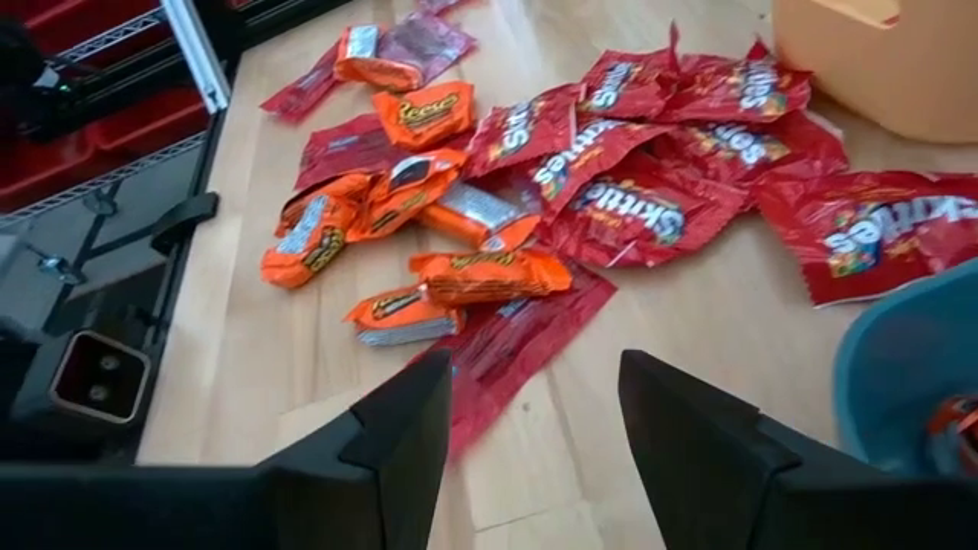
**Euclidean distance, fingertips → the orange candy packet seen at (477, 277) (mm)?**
121 mm

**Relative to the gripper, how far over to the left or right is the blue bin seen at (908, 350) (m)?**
0.101 m to the right

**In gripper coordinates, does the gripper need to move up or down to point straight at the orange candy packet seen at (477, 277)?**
down

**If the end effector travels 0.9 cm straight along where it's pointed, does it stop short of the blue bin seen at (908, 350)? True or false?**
true

